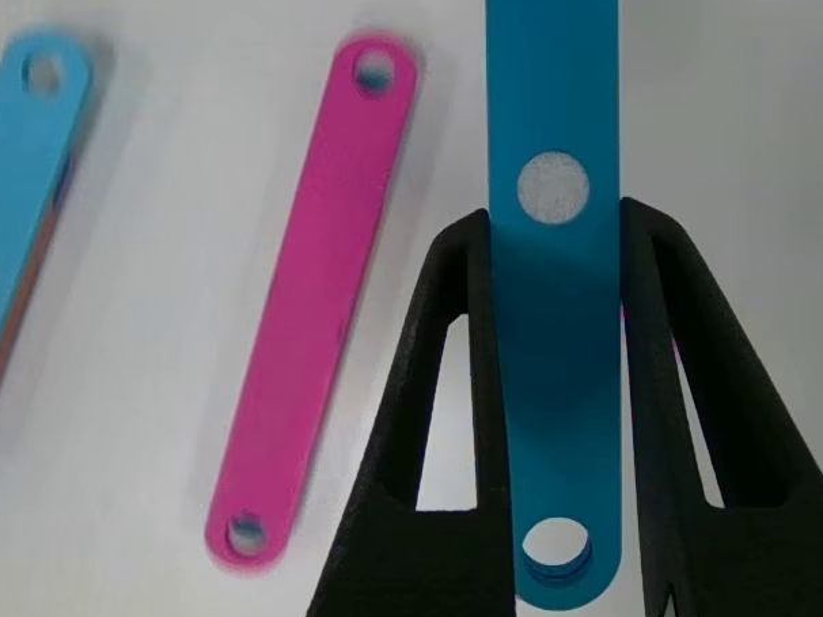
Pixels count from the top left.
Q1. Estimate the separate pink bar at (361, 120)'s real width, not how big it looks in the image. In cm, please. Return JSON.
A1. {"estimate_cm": 1.9}

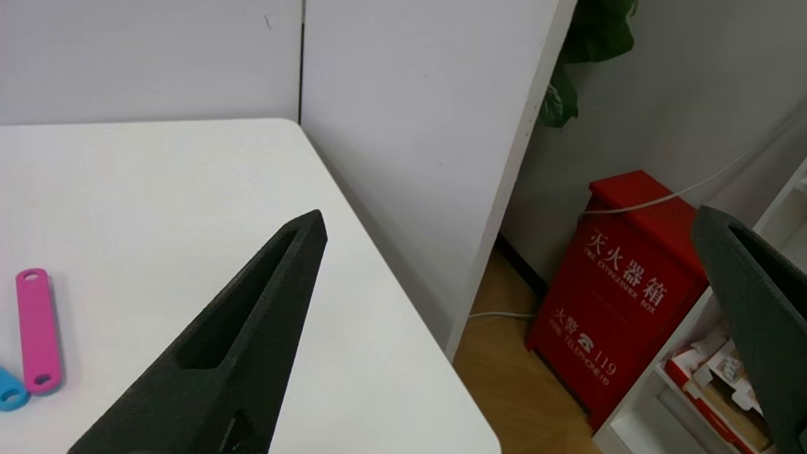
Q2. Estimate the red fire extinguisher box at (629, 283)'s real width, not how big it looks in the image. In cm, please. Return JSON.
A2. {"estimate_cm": 30.6}

